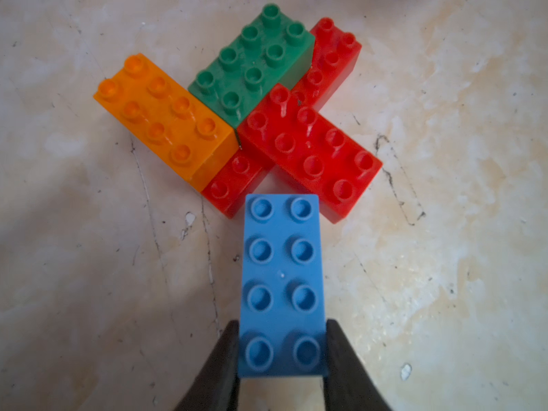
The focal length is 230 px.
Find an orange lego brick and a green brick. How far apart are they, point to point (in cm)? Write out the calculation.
Orange lego brick: at (166, 117), depth ≈ 10.6 cm
Green brick: at (267, 57), depth ≈ 10.9 cm
Gap in the image plane ≈ 5.4 cm
Depth gap = 10.9 - 10.6 = 0.3 cm
Distance = √(gap in the image plane² + depth gap²) = √(5.4² + 0.3²) = 5.4 cm
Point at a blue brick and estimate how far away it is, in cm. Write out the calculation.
Position in the image: (283, 307)
Opposite edges: (242, 286), (322, 284)
Apparent size = √((322 - 242)² + (286 - 284)²) = 80 px
True size ≈ 3.0 cm
Depth = focal length · true size / apparent size = 230 · 3.0 / 80 = 8.6 cm
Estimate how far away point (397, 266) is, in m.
0.133
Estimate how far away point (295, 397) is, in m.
0.119
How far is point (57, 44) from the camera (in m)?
0.159
